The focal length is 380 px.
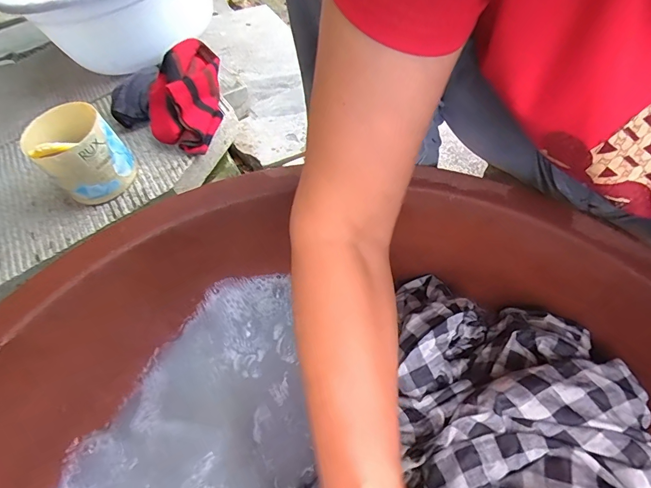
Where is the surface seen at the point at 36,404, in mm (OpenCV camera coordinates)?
(-263, 146, 347)

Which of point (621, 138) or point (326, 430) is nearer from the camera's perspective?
point (621, 138)

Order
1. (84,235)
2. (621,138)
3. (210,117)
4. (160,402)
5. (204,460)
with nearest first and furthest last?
(621,138) < (204,460) < (160,402) < (84,235) < (210,117)

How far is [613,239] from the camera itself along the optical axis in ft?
1.108

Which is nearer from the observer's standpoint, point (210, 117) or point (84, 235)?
point (84, 235)

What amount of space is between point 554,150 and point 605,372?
21.2 cm

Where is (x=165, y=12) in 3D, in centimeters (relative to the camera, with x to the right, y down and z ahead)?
(-28.0, -40.5, 67.0)

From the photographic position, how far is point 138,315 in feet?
1.311

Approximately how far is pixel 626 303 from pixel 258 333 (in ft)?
1.172

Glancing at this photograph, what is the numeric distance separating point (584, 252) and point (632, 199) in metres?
0.149

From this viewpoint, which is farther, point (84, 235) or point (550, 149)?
point (84, 235)

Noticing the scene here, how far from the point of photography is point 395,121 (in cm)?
20.4

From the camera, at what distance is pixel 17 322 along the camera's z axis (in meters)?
0.317

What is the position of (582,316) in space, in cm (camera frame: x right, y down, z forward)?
(24.9, 7.0, 37.1)

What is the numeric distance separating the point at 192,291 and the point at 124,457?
17.0 cm

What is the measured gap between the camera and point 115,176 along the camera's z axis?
520 millimetres

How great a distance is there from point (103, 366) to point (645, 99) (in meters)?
0.473

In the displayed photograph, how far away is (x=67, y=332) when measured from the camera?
0.353m

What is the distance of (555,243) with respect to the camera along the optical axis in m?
0.362

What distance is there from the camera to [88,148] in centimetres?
47.1

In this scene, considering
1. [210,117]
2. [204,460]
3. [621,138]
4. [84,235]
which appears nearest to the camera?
[621,138]

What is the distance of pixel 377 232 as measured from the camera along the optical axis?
0.866 ft

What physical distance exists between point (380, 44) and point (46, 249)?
0.526 metres
